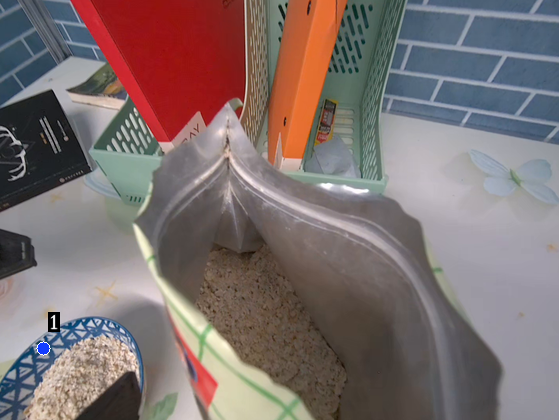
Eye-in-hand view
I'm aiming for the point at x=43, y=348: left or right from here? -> left
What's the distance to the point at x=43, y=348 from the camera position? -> 233 millimetres
